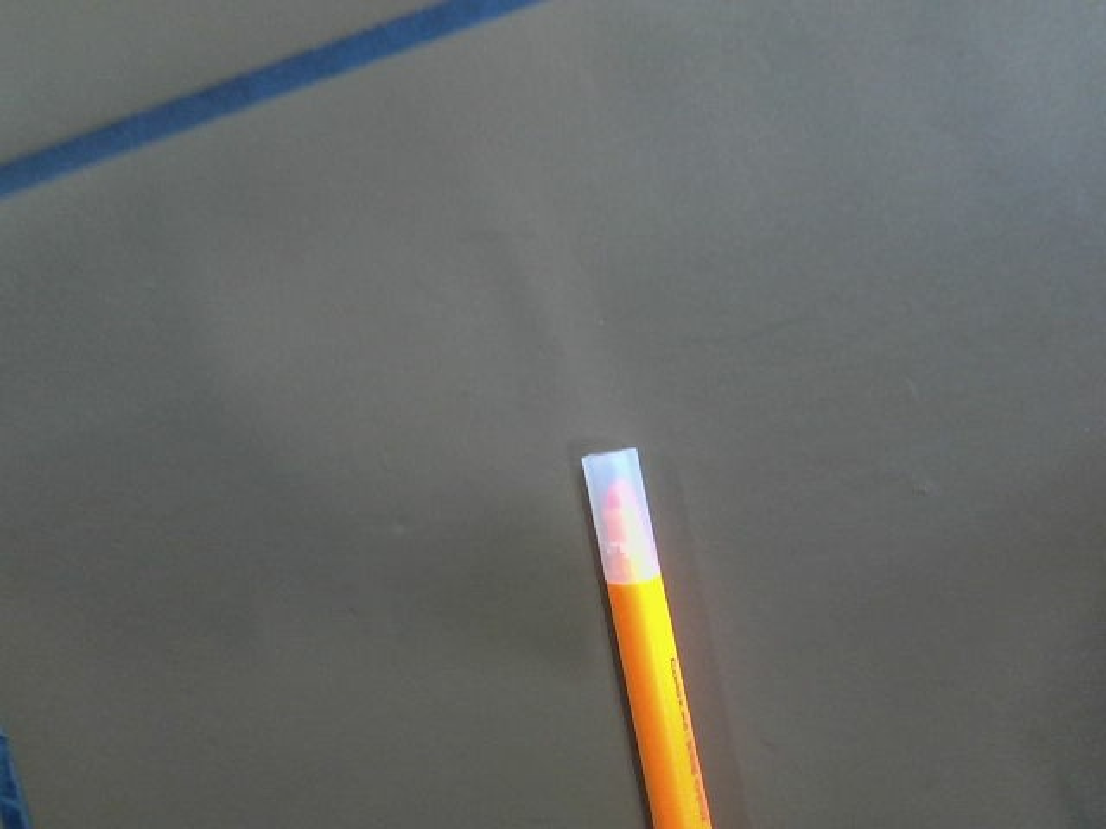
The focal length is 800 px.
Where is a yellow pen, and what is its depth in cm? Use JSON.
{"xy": [612, 474], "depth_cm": 22.2}
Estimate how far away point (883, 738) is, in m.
0.225
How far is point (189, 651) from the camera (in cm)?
23.3
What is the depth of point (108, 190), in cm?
22.5
